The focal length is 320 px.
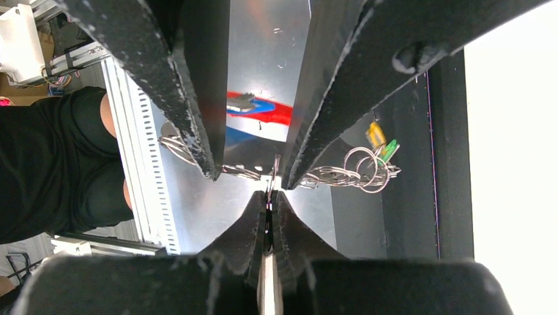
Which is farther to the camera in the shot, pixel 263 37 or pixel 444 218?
pixel 263 37

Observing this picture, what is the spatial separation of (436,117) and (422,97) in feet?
0.089

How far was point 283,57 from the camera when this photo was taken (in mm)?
431

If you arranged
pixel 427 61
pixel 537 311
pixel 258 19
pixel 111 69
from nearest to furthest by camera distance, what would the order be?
pixel 427 61 < pixel 537 311 < pixel 258 19 < pixel 111 69

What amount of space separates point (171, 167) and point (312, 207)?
0.290m

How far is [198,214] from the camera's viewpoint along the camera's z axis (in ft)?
1.914

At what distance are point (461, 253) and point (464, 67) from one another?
21.3 centimetres

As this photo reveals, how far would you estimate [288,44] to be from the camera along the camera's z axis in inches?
16.68

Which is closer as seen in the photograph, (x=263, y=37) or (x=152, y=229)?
(x=263, y=37)

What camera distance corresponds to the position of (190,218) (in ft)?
1.963

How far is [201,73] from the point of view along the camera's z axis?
0.071m

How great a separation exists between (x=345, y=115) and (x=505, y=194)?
1.162 ft

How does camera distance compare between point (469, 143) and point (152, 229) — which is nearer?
point (469, 143)

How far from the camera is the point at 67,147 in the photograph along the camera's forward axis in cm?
81.0

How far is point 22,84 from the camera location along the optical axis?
2.419 feet

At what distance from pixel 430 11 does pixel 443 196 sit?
0.375 metres

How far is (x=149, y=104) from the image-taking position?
584 mm

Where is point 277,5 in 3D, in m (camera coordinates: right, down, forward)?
(-0.003, -0.203, 0.420)

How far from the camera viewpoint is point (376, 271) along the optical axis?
3.2 cm

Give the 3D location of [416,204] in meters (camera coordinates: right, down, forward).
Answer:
(0.167, 0.057, 0.387)

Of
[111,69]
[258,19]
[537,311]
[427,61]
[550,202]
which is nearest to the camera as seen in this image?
[427,61]

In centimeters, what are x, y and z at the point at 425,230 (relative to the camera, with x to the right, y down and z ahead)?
(17.8, 9.0, 38.8)

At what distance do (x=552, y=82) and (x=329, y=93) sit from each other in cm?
34.9
